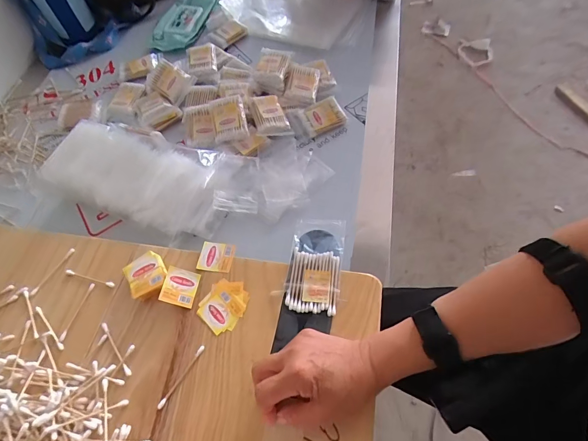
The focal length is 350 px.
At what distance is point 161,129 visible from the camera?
2.110 ft

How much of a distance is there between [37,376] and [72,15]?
72.9 centimetres

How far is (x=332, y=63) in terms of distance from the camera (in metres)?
0.907

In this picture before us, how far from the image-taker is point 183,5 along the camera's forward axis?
0.802 metres

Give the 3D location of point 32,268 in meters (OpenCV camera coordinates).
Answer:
(-0.341, 0.063, 0.454)

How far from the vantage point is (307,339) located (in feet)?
1.135

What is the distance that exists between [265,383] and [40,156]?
593 mm

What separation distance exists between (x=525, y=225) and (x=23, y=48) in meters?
1.279

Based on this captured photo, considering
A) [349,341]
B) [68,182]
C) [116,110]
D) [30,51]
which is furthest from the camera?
[30,51]

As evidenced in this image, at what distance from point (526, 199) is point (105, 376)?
3.573 ft

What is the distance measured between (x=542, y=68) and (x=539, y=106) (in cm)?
20.0

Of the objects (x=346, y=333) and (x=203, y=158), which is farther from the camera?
(x=203, y=158)

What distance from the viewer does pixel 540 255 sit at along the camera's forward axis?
0.918ft

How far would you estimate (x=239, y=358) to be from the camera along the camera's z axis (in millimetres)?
379

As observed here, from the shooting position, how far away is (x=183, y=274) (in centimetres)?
42.6

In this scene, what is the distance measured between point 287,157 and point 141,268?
284 millimetres

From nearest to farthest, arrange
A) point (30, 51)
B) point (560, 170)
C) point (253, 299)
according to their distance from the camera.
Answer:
point (253, 299) → point (30, 51) → point (560, 170)

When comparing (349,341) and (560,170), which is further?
(560,170)

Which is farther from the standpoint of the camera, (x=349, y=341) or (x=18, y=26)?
(x=18, y=26)

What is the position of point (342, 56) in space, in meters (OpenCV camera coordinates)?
(0.123, -0.417, 0.884)

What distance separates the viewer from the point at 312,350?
328 millimetres

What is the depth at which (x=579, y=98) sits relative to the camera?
1191 mm

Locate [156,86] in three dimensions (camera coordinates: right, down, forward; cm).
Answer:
(-25.9, -25.1, 65.4)
